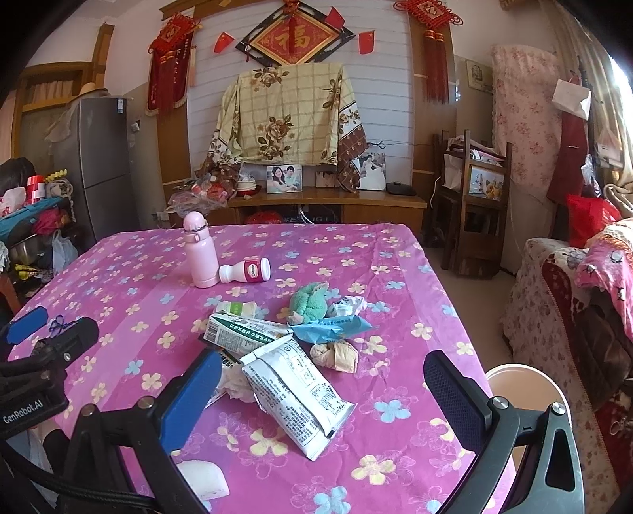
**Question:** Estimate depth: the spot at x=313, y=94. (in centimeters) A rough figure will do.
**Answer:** 127

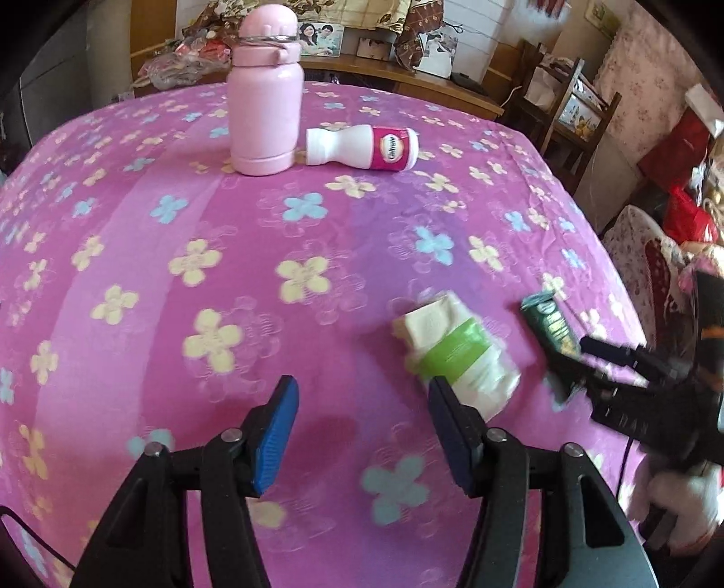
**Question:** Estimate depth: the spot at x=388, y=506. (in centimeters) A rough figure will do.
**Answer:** 12

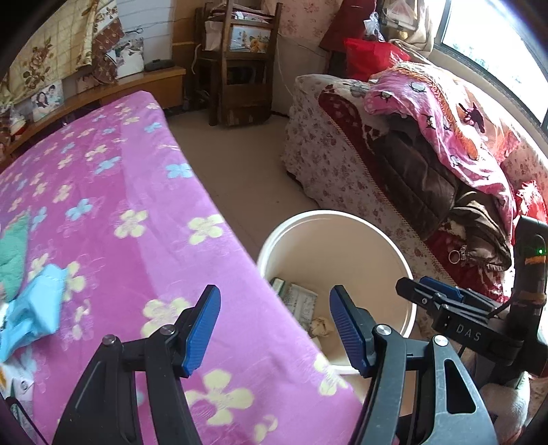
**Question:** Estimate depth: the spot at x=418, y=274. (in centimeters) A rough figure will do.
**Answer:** 51

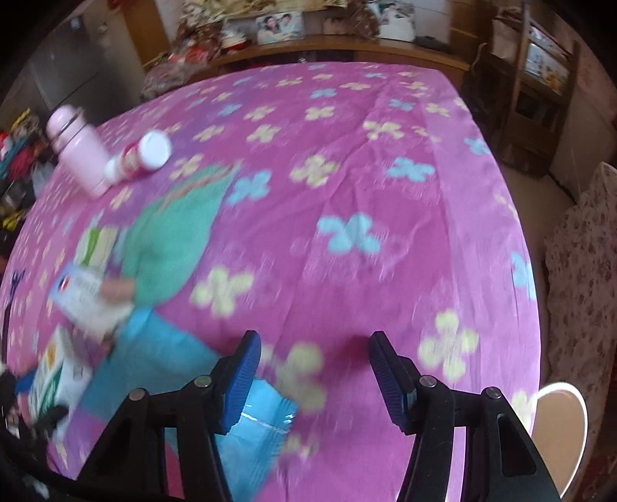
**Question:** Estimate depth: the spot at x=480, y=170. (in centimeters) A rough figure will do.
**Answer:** 18

